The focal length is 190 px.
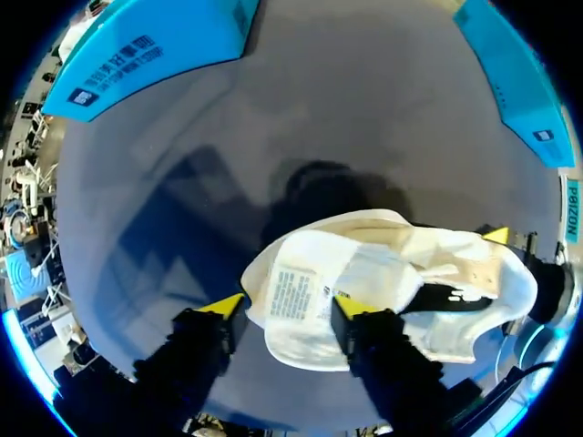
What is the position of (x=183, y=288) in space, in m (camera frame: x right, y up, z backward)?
(-0.124, -0.076, -0.191)

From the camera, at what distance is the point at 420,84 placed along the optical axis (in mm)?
141

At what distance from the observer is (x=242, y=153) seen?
16.7 centimetres

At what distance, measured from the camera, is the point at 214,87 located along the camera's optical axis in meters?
0.160

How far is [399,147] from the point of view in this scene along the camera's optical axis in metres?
0.156

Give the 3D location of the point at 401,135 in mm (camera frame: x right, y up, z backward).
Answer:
(111, 87, -154)

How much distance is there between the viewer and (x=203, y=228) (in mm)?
180

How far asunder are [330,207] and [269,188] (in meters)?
0.057

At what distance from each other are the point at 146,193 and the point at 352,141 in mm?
232

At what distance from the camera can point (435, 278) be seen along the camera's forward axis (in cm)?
16.4

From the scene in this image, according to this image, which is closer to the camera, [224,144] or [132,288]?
[224,144]

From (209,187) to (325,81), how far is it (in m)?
0.158

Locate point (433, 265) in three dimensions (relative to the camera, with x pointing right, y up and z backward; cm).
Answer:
(15.5, -4.6, -16.2)

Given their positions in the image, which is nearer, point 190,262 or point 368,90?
point 368,90

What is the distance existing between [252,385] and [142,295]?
0.679ft

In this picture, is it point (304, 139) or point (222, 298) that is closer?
point (304, 139)

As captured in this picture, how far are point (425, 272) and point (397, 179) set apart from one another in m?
0.103

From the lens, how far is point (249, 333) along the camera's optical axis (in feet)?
0.628

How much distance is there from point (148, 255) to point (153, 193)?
0.077 meters

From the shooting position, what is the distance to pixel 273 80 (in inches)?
6.12

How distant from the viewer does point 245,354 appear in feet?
0.645
